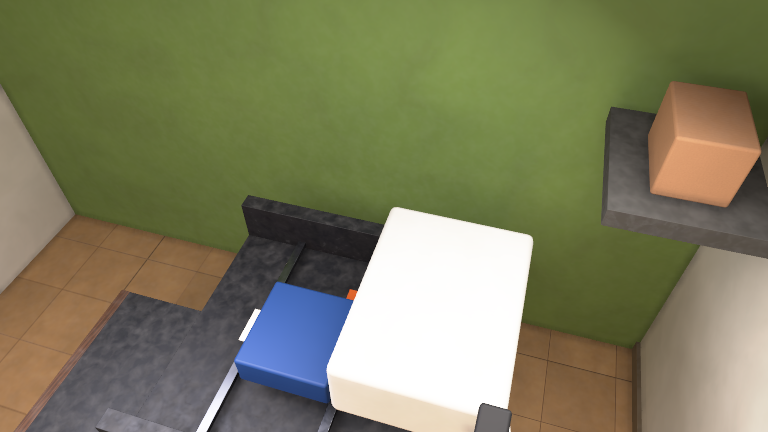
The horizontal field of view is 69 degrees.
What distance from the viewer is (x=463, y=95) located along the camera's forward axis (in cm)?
224.0

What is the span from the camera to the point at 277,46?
91.95 inches

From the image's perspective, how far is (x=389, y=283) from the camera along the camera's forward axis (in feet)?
5.931

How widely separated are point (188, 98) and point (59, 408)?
1.442 m

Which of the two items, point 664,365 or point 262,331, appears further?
point 664,365

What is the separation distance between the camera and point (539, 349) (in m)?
3.055

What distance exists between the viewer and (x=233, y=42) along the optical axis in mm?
2387

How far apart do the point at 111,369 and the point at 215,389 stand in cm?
43.0

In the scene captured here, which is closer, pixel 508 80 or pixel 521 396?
pixel 508 80

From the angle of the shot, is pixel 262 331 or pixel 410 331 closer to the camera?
pixel 410 331

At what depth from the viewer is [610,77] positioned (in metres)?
2.010

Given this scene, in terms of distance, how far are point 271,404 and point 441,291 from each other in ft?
2.565

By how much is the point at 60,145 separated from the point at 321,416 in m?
2.365

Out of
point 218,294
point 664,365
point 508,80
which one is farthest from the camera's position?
point 664,365

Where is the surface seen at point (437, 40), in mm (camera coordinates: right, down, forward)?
(200, -656, 2105)

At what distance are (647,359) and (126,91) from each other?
2914 millimetres

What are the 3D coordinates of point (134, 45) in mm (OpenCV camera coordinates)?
(-1135, -776, 2561)

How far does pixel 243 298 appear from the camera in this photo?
7.754ft

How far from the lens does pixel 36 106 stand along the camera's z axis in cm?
308.0

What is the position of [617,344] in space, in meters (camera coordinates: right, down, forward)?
(1.270, 0.699, 3.062)

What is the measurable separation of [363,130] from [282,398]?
1.180 meters

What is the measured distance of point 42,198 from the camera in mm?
3472

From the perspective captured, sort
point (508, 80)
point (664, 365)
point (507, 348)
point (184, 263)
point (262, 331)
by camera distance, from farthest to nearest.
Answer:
point (184, 263)
point (664, 365)
point (508, 80)
point (262, 331)
point (507, 348)
